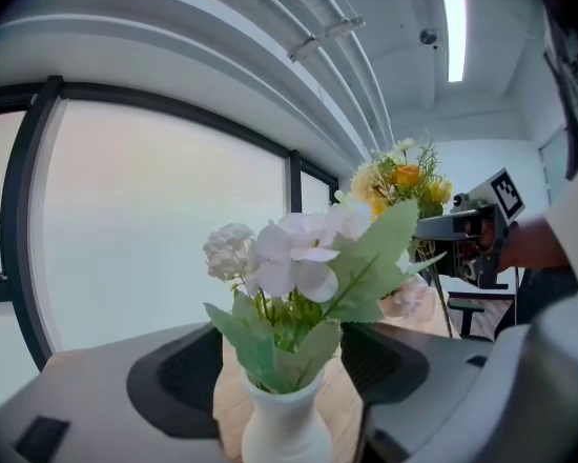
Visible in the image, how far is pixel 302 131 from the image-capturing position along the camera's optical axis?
1015 mm

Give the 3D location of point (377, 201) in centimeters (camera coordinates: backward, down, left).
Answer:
(-19.9, -4.2, -12.0)

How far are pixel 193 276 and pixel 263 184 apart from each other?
2.531ft

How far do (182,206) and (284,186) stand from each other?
0.829 meters

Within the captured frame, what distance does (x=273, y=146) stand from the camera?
3.726 ft

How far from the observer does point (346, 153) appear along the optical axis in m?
1.630

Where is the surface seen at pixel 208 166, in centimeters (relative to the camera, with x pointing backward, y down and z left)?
(-81.8, -37.6, 45.5)

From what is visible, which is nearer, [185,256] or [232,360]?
[232,360]

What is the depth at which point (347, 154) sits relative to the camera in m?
1.662

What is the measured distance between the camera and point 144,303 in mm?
532

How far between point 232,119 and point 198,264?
0.880 m

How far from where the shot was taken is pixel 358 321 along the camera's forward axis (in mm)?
69

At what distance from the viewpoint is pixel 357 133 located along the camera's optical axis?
1.300 meters

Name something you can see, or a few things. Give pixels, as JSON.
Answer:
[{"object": "smooth white waisted vase", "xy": [286, 439]}]

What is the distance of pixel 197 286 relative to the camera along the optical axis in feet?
2.472

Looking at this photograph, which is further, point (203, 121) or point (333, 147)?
point (333, 147)

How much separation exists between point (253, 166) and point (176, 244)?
28.36 inches
